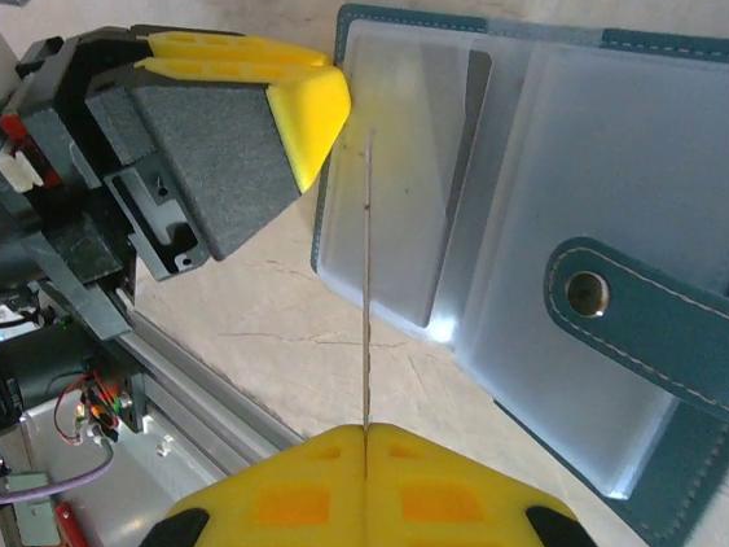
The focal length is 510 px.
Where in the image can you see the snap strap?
(635,318)

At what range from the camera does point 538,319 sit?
14.5cm

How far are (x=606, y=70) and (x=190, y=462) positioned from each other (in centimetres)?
36.8

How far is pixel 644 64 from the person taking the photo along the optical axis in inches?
4.83

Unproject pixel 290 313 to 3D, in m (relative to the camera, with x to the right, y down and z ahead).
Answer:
(-0.036, 0.019, 0.248)

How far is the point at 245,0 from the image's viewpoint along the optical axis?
207 mm

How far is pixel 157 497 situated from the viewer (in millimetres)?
451

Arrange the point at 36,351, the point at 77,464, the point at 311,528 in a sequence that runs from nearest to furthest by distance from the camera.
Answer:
the point at 311,528 < the point at 36,351 < the point at 77,464

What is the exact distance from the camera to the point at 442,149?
157mm

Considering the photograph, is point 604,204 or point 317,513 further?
point 604,204

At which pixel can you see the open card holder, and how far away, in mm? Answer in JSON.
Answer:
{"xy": [673, 337], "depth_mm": 107}

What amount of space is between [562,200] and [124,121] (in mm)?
119

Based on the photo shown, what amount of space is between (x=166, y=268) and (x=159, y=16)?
0.159 meters

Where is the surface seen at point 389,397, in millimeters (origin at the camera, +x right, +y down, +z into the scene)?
(10, 53, 219)

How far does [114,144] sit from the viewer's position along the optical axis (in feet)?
0.437

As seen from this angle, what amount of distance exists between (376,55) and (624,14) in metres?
0.073

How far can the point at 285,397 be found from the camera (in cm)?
27.2

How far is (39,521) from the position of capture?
73.8cm

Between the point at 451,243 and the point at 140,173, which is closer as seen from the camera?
the point at 140,173
